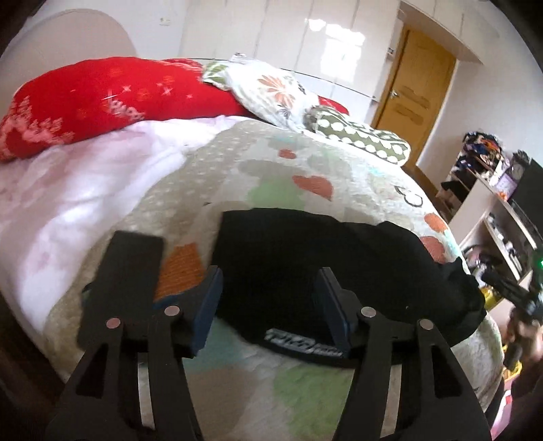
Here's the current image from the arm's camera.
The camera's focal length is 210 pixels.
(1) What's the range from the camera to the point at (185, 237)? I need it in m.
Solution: Approximately 0.253 metres
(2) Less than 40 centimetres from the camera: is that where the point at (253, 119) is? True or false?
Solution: False
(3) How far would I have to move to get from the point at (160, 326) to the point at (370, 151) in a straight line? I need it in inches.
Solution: Approximately 31.8 inches
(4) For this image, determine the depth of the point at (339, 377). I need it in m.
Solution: Approximately 0.156 metres
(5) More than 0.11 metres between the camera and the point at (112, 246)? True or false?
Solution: True
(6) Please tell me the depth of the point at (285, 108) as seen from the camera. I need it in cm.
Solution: Approximately 64.4 centimetres
